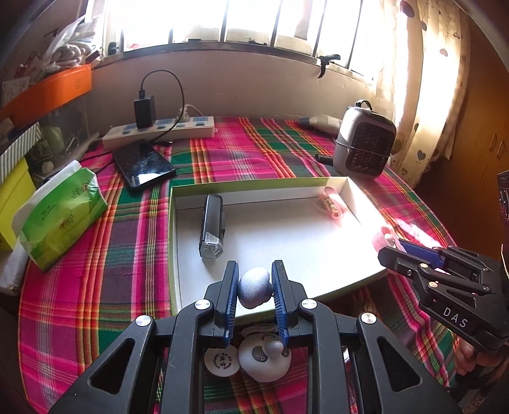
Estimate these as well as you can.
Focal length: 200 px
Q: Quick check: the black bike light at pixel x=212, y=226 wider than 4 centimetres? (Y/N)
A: N
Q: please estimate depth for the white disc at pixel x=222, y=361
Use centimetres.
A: 10.8 centimetres
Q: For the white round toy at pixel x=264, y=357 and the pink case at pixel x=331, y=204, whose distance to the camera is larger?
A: the pink case
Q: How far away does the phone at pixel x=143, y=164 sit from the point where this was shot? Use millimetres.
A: 270 millimetres
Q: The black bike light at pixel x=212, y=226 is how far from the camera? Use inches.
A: 7.1 inches
